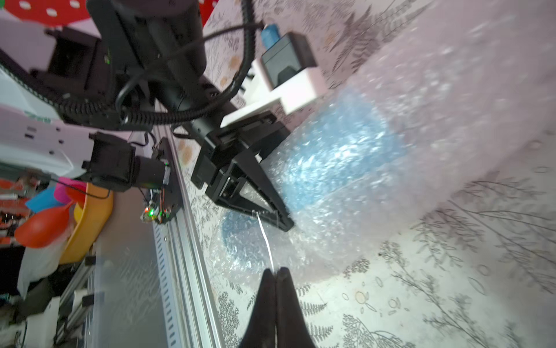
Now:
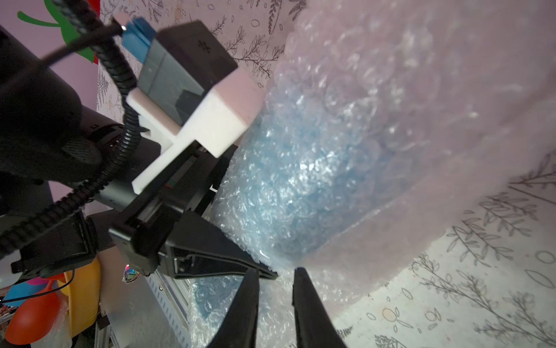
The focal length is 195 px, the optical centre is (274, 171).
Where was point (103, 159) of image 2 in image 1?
[206, 100]
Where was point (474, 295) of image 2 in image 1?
[429, 291]
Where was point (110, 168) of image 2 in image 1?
[210, 108]
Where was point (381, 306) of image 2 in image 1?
[356, 288]
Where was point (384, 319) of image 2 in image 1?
[355, 300]
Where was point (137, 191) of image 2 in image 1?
[222, 125]
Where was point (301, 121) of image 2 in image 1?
[347, 109]
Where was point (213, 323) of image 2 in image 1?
[228, 245]
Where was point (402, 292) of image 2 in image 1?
[376, 280]
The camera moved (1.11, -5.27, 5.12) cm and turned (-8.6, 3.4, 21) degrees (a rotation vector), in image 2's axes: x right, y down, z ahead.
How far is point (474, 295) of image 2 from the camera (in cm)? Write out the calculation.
Match in image 1: (429, 291)
Lens distortion: small, but non-square pixels can throw off triangulation
Estimated depth ≈ 11.6 cm
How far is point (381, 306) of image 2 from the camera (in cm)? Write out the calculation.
Match in image 1: (356, 288)
Lens distortion: small, but non-square pixels can throw off triangulation
Estimated depth ≈ 14.7 cm
